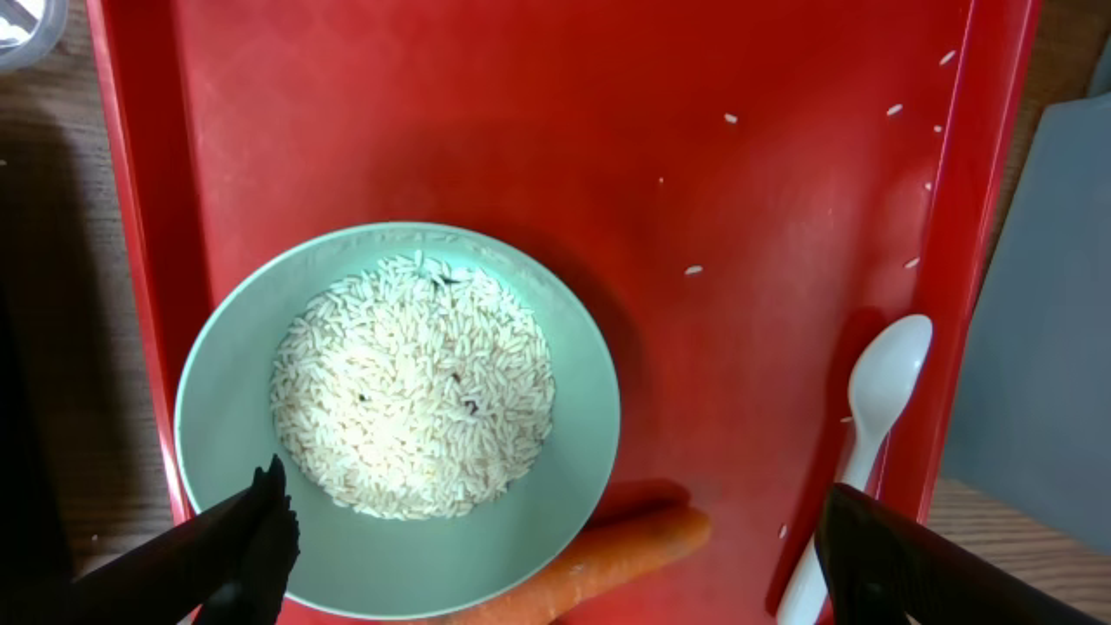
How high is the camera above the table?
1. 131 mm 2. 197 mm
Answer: 2
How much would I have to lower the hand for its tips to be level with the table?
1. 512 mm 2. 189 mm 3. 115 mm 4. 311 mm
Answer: 3
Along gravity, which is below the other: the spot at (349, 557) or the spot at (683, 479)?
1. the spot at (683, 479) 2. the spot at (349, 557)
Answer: 1
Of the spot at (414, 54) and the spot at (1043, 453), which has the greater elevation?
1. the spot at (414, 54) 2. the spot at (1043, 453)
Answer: 2
